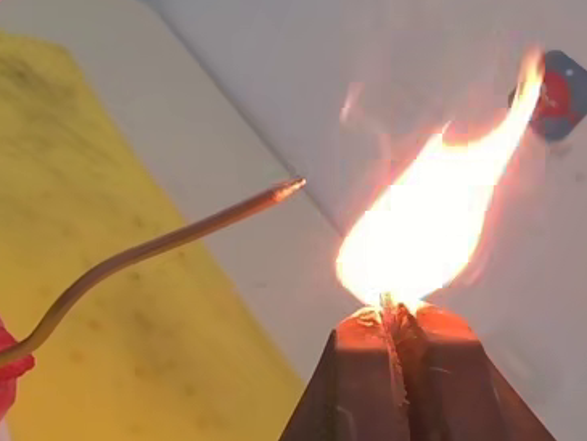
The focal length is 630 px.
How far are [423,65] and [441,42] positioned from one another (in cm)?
3.0

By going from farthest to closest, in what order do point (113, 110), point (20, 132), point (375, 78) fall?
point (375, 78)
point (113, 110)
point (20, 132)

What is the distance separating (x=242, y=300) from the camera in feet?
1.499

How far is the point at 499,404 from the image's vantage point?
0.067 meters

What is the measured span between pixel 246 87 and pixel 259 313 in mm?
410

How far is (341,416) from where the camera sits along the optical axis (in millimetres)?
64

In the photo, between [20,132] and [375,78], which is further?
[375,78]

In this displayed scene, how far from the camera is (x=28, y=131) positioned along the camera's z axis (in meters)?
0.440

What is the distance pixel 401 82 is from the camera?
2.274 ft

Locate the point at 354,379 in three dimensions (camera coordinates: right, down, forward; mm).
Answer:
(7, 18, 70)

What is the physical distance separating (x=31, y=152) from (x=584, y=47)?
500 mm

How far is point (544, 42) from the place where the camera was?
2.028 feet

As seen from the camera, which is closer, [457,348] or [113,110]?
[457,348]

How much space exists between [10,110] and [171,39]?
1.416 feet

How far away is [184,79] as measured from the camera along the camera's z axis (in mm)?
761

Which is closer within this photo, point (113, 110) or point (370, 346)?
point (370, 346)

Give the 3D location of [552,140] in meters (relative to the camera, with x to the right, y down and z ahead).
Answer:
(0.253, -0.078, 0.602)

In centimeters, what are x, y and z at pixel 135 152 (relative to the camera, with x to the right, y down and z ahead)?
(-13.2, -5.7, 54.5)

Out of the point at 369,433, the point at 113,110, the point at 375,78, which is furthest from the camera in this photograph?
the point at 375,78

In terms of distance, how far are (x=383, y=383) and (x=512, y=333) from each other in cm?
57.1

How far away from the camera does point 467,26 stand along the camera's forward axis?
2.175ft

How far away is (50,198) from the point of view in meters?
0.399

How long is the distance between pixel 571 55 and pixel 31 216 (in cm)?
50.6
